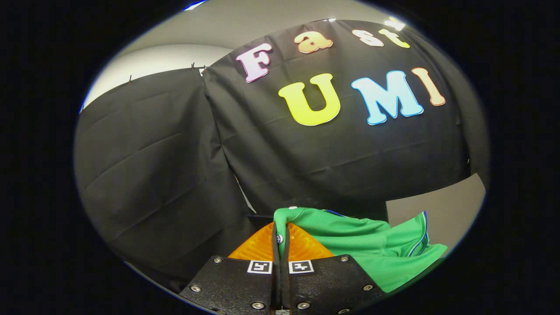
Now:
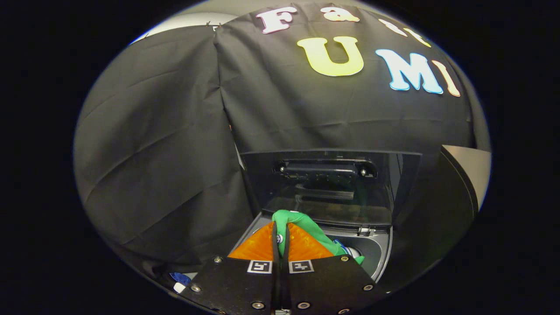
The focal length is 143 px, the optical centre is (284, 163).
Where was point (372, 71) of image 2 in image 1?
[349, 111]
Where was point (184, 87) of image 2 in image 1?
[191, 148]
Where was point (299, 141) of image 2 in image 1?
[294, 187]
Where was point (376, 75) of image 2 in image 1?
[353, 114]
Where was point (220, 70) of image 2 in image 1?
[218, 127]
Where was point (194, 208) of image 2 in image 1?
[216, 244]
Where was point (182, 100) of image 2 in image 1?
[192, 161]
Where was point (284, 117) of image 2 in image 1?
[278, 169]
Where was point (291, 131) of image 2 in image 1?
[286, 179]
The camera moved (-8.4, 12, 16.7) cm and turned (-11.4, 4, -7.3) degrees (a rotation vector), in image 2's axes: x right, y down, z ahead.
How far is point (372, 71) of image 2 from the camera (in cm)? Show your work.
Same point in image 1: (349, 111)
Lens distortion: too large to triangulate
Depth ≈ 45.6 cm
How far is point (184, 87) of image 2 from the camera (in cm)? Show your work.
Same point in image 1: (191, 148)
Lens distortion: too large to triangulate
Depth ≈ 47.2 cm
